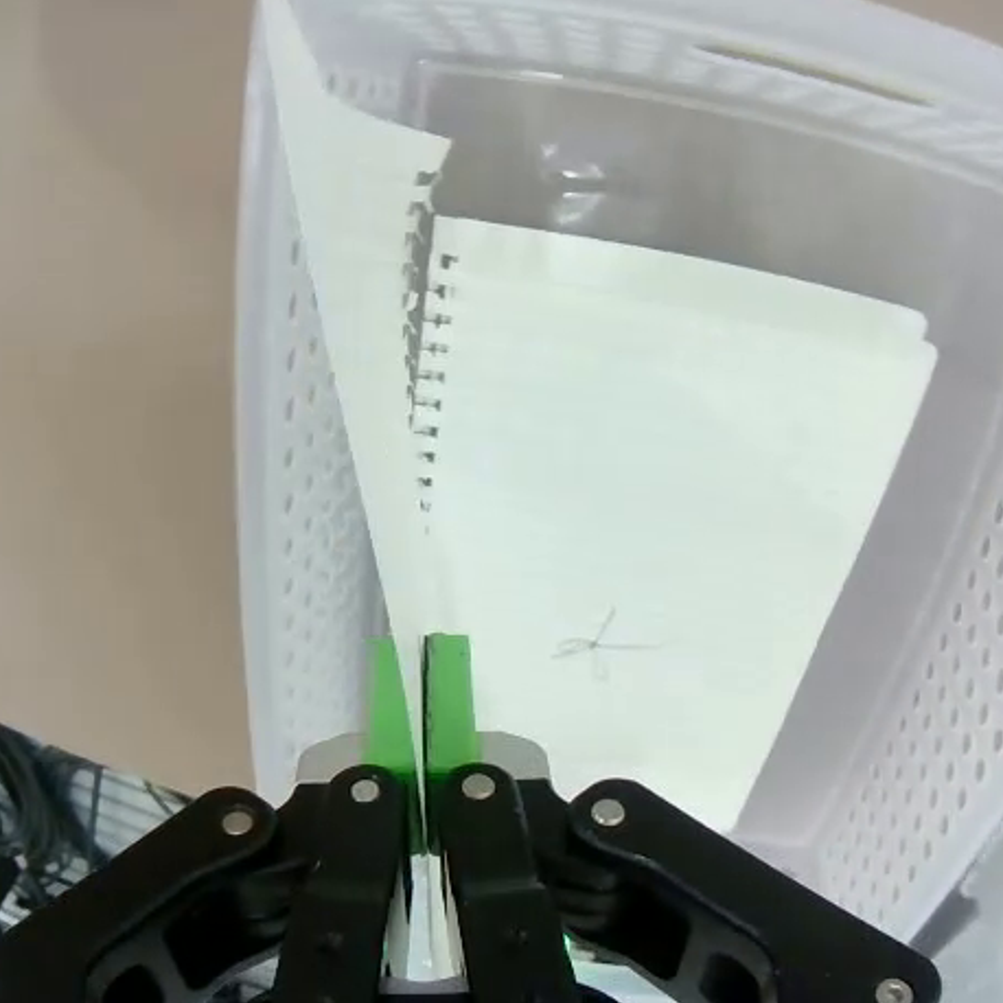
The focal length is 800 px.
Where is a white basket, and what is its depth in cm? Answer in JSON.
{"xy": [752, 119], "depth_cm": 18.2}
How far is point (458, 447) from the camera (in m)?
0.236
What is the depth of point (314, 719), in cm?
23.0
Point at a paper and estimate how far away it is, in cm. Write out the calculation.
Position in the image: (660, 474)
Endpoints: (436, 483), (846, 575)
Size in the image = √((846 − 436)² + (575 − 483)²) = 420 px
True size ≈ 13.3 cm
Distance = focal length × true size / size in the image = 800 × 13.3 / 420 = 25.3 cm
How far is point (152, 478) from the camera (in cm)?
26.2
